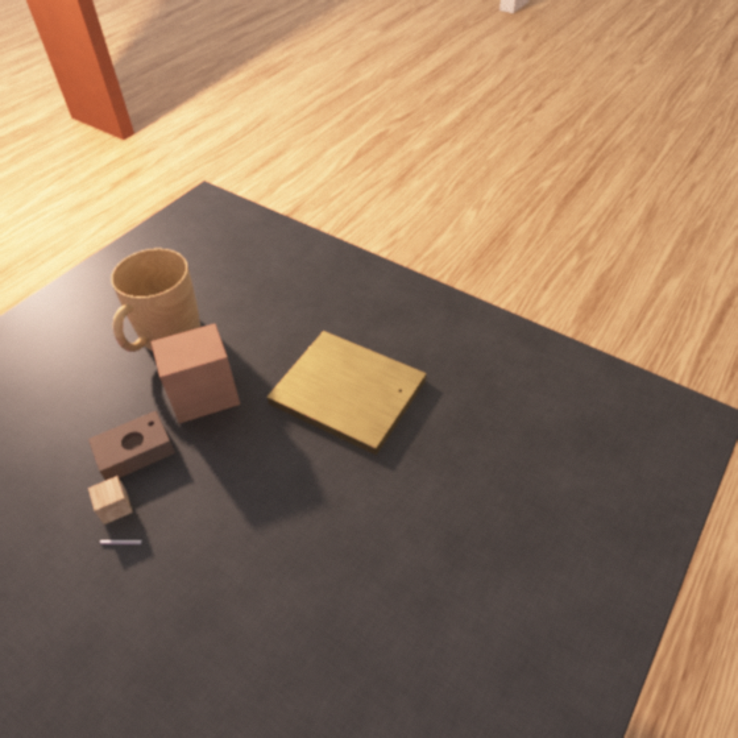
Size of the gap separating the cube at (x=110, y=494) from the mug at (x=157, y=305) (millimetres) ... 157
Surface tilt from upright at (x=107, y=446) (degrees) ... 90
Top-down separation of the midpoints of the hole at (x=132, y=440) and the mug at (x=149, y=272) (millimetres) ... 175
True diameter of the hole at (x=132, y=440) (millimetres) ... 22
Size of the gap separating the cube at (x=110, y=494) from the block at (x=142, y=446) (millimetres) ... 17
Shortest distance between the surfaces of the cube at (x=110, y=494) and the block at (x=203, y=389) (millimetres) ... 87
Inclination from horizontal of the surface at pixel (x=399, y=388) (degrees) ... 0
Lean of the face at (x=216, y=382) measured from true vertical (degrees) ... 0
